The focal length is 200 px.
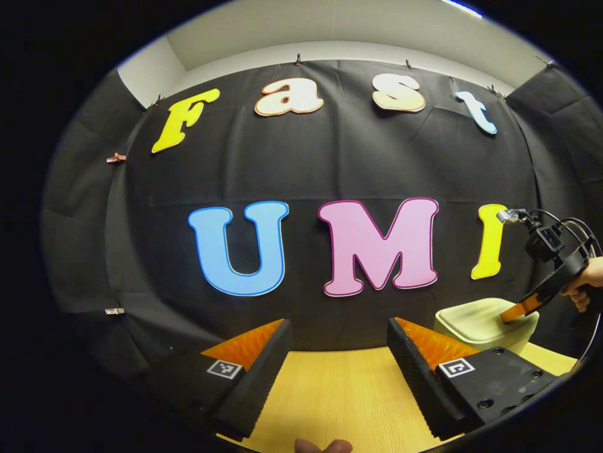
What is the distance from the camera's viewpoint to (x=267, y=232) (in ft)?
1.941

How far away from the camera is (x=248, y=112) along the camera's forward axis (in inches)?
24.16

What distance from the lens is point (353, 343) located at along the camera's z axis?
567mm

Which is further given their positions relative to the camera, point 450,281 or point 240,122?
point 240,122

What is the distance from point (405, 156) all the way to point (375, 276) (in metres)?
0.434

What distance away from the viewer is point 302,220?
1.913ft

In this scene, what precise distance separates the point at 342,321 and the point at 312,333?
115mm

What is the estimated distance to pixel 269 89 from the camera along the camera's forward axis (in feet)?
1.989

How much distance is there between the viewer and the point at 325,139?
567 mm

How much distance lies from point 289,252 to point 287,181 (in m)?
0.239

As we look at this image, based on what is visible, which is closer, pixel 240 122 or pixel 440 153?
pixel 440 153

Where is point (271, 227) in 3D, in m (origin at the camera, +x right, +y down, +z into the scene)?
(-0.091, 0.003, 0.590)

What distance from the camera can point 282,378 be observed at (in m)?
0.445

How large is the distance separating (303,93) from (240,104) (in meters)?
0.245

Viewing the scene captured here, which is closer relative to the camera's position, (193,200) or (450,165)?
(450,165)

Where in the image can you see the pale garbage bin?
[487, 329]

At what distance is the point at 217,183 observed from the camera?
2.037ft

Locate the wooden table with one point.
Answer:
(336, 397)

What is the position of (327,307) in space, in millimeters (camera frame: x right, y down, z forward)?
(73, 286, 577)
